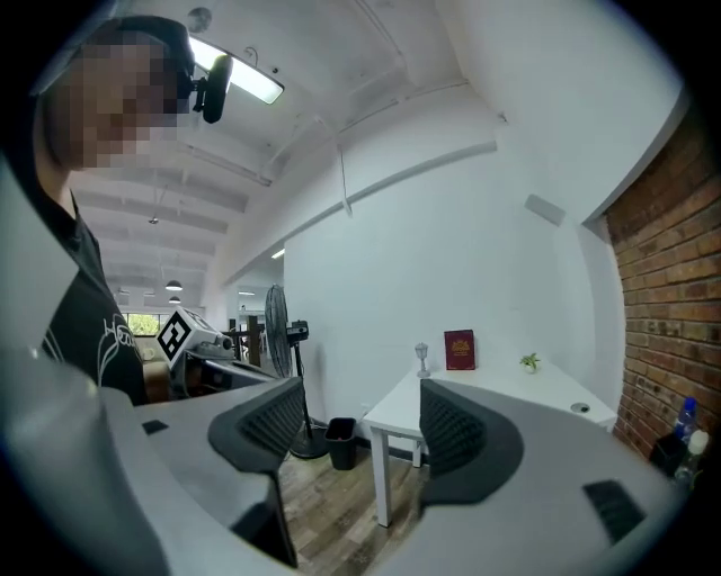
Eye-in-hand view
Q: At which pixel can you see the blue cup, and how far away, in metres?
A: I don't see any blue cup in this image.
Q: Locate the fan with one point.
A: (279,339)
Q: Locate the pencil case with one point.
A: No pencil case in view, so I can't say.
